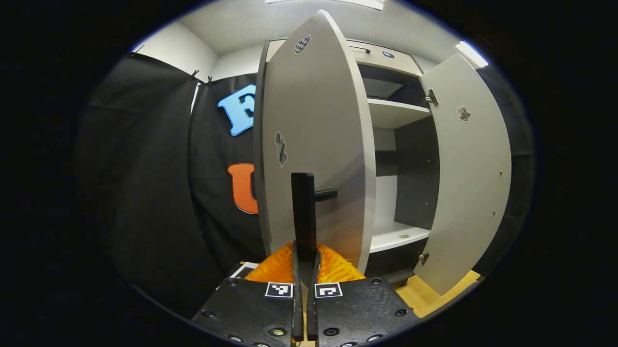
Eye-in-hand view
Question: The point at (204,228) is less than 45 cm from camera, true?
Answer: nope

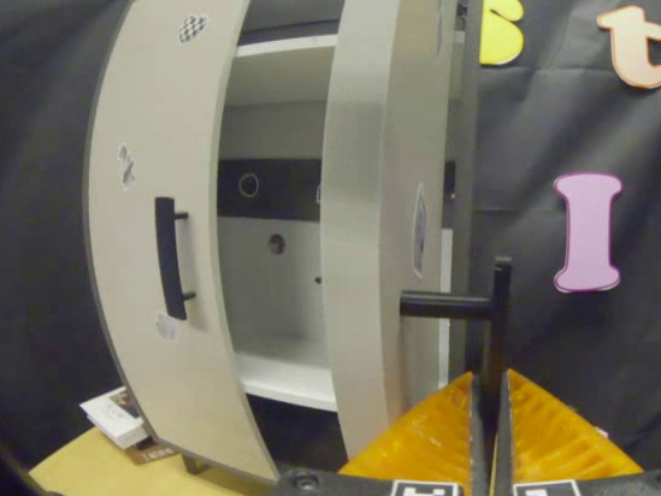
Question: The point at (370,183) is less than 4 cm from camera, true?
Answer: nope

